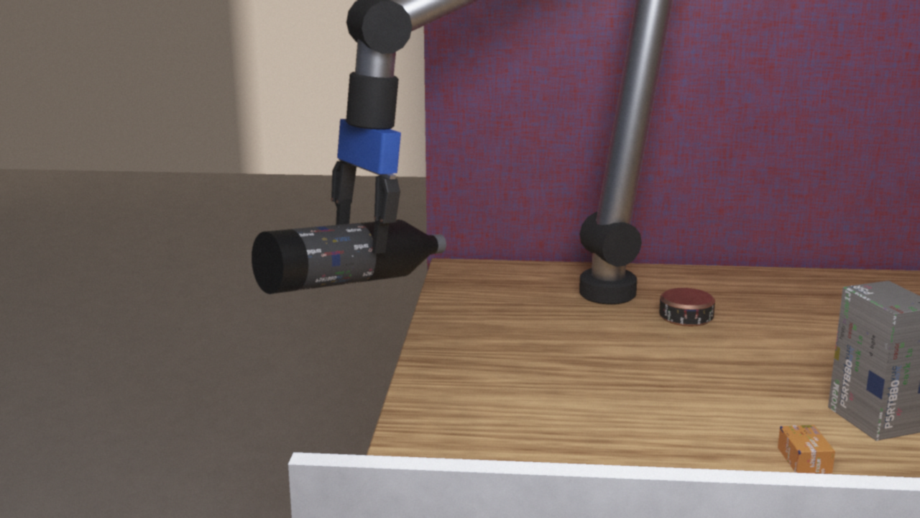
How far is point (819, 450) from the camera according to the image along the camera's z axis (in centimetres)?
120.7

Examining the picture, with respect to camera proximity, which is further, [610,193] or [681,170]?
[681,170]

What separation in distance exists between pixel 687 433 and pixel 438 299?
556 mm

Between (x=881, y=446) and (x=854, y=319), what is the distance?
15.7cm

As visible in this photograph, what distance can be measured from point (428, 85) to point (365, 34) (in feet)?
1.38

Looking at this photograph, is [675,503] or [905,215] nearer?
[675,503]

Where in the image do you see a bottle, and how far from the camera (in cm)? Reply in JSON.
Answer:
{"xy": [337, 255], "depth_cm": 148.8}

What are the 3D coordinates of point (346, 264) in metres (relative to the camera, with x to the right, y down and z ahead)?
(-0.162, 0.008, 1.499)

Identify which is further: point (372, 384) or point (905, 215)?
point (372, 384)

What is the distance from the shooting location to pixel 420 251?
62.60 inches

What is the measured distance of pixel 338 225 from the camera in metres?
1.53

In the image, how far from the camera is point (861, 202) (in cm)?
184.8

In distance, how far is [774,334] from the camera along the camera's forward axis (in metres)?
1.60

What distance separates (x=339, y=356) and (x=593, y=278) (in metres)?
2.11

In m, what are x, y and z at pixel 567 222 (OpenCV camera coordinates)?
(0.195, -0.066, 1.905)

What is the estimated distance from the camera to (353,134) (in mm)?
1518

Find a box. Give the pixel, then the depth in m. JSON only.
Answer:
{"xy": [877, 360], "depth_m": 1.269}

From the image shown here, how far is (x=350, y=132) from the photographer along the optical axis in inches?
59.94

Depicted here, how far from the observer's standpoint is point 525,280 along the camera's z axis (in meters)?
1.82
